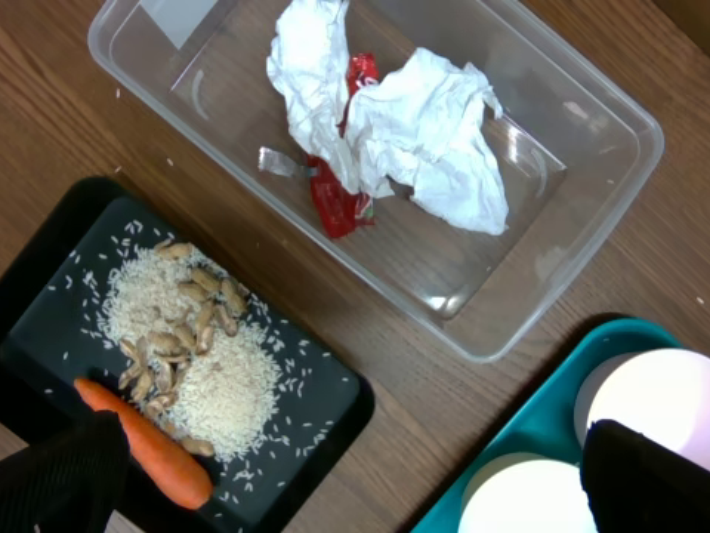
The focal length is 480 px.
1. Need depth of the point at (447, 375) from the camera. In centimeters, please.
38.6
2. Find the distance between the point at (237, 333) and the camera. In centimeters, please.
37.7
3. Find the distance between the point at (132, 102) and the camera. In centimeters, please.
37.8
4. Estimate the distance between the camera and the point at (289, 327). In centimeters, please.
37.9
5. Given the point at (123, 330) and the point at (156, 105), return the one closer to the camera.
point at (156, 105)
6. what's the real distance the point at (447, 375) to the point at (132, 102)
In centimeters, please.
33.0
